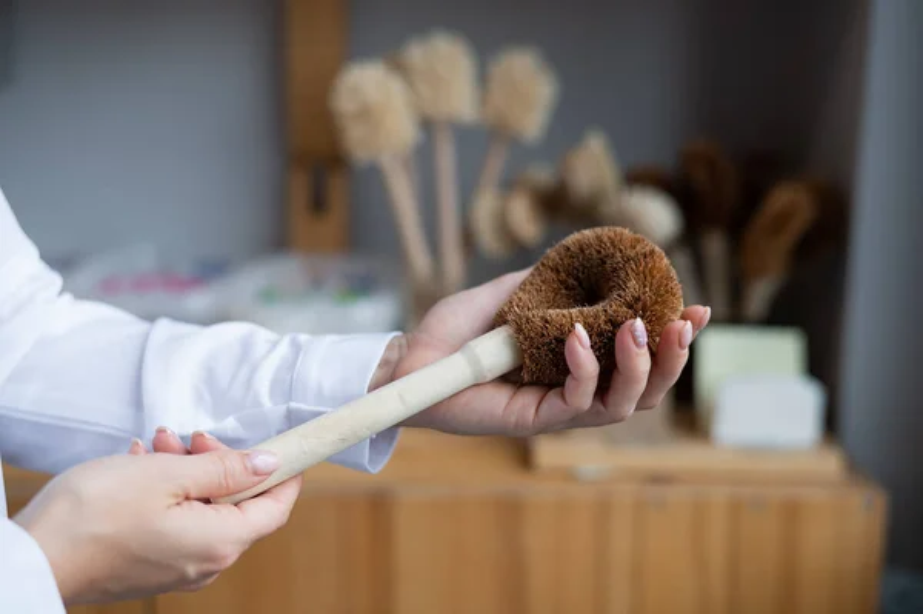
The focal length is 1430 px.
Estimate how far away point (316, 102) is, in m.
1.47
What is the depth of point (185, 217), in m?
1.53
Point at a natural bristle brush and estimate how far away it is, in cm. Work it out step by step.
Location: (516, 342)
Endpoints: (225, 499), (668, 259)
Apparent size = sqrt((668 - 225)^2 + (499 - 259)^2) = 504 px
Real size ≈ 28.4 cm
Distance from the camera = focal length * real size / apparent size = 1430 * 28.4 / 504 = 80.6 cm
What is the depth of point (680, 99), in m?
1.49
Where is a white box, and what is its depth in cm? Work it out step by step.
Location: (769, 413)
Endpoints: (713, 416), (825, 410)
Apparent size = sqrt((825 - 713)^2 + (416 - 410)^2) = 112 px
Real size ≈ 9.6 cm
Distance from the camera = focal length * real size / apparent size = 1430 * 9.6 / 112 = 122.6 cm
